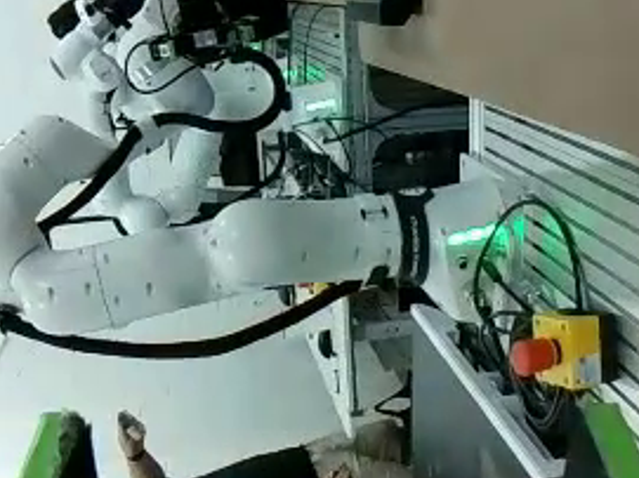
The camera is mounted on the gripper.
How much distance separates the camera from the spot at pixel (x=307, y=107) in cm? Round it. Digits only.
231
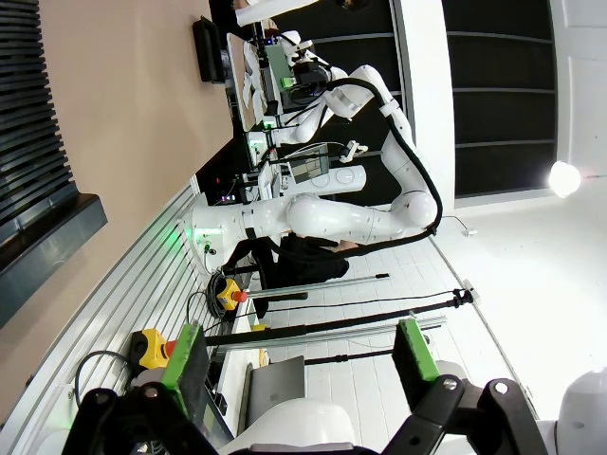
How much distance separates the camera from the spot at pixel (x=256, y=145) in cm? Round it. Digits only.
204
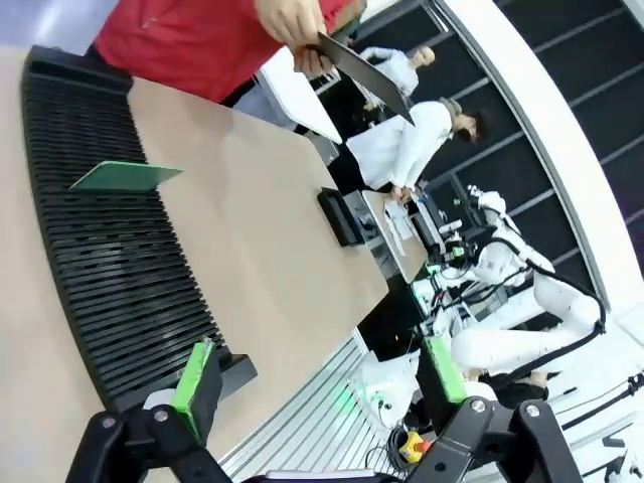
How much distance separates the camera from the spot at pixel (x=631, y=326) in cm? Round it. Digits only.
328
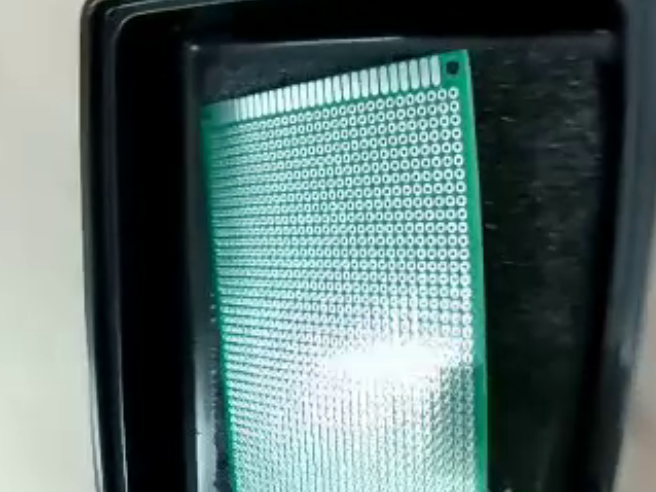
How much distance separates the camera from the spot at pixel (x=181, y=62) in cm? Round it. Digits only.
19
